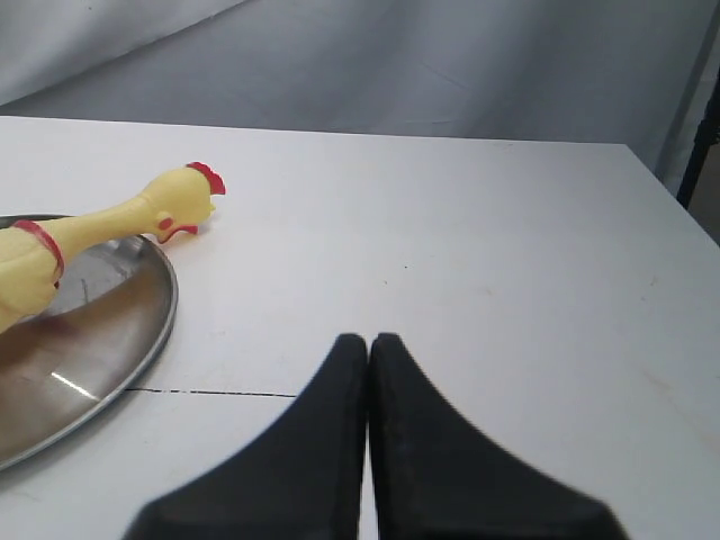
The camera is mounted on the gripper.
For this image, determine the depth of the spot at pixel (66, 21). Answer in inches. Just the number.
33.8
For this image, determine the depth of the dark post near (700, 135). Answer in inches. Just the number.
39.4
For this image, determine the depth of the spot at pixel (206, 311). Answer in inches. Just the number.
15.9
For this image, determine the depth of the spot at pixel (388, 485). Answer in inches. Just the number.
2.7
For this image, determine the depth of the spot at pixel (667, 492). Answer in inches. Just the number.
11.9
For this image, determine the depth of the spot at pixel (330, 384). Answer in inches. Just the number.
3.6
